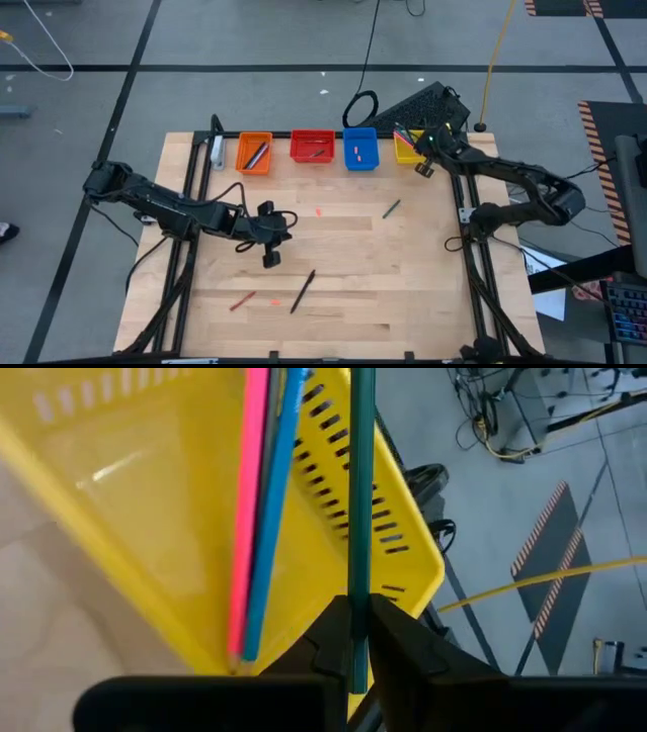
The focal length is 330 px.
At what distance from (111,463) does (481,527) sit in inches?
82.50

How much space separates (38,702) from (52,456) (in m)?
0.087

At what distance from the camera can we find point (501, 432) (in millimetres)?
2228

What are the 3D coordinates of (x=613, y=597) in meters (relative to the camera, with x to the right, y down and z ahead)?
(3.064, 0.486, 3.448)

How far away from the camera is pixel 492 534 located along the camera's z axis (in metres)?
2.023

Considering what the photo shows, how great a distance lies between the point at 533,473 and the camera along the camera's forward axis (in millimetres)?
2487

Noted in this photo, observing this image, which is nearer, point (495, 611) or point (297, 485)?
point (297, 485)

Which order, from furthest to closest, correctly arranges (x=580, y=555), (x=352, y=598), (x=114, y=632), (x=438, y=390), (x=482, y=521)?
(x=580, y=555), (x=482, y=521), (x=438, y=390), (x=114, y=632), (x=352, y=598)

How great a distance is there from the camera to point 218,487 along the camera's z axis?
0.506 feet

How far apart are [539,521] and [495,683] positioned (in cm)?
293.5

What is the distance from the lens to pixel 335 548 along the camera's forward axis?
0.193 meters

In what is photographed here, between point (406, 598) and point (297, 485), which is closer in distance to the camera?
point (406, 598)

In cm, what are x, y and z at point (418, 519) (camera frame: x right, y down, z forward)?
(4.4, -1.5, 15.5)

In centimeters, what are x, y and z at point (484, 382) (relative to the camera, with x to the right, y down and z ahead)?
(105.5, -112.1, 214.5)

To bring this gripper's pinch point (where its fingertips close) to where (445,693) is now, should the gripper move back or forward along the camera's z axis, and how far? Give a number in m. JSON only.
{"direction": "back", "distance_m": 0.059}

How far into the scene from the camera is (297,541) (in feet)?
0.589

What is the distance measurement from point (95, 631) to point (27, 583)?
0.089 feet

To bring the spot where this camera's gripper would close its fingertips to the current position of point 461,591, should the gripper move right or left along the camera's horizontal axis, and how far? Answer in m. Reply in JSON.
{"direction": "right", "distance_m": 0.729}

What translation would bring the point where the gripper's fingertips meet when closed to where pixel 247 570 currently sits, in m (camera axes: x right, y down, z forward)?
(-0.042, -0.012, 0.022)

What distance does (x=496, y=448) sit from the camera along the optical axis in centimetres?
216.1

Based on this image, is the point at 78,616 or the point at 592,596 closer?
the point at 78,616

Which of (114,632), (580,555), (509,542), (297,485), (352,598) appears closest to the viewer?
(352,598)

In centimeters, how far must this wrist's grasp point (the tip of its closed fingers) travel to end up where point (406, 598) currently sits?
5.2

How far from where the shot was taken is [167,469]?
0.463 feet

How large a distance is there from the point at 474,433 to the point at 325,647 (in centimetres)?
228.2

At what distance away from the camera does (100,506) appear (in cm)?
12.6

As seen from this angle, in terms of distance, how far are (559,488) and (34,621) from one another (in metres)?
3.459
